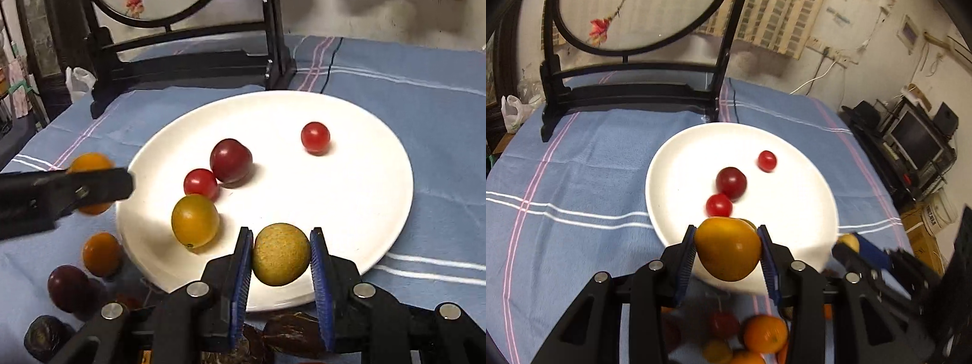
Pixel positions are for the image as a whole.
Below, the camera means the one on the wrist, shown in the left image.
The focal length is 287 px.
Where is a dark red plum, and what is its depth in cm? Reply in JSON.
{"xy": [230, 160], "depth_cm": 24.5}
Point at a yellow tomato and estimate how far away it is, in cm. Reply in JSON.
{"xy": [195, 220], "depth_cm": 19.5}
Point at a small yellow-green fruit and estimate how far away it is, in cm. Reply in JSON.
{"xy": [281, 254], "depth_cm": 10.9}
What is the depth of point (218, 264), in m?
0.096
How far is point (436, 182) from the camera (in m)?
0.245
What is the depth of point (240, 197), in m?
0.254
